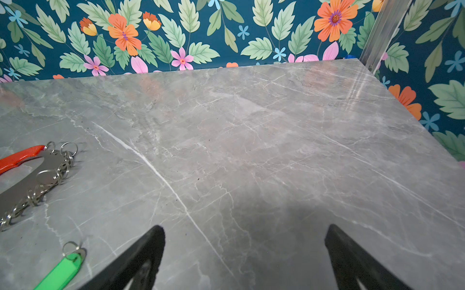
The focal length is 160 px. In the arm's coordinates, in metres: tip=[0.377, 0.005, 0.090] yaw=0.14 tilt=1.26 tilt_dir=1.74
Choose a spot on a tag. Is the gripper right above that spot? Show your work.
Tag: at (60, 272)
Where the gripper would land: (249, 262)
Offset right in the picture ≈ -0.174 m
Offset up in the picture ≈ -0.004 m
Picture right, in the arm's axes = (cos(yaw), sin(yaw)) = (cos(0.14), sin(0.14)) = (0.990, 0.140)
Picture up, in the arm's axes = (-sin(yaw), cos(yaw)) = (-0.140, 0.990)
Move = offset right × picture right + offset up × picture up = -0.174 × (0.990, 0.140) + (-0.004) × (-0.140, 0.990) = (-0.172, -0.028) m
Goal = tip + move = (0.377, 0.005) + (-0.172, -0.028) = (0.205, -0.023) m
Distance to move = √((-0.172)² + (-0.028)²) = 0.174 m
Lined up (within 0.02 m)? 0.174 ≥ 0.02, so no
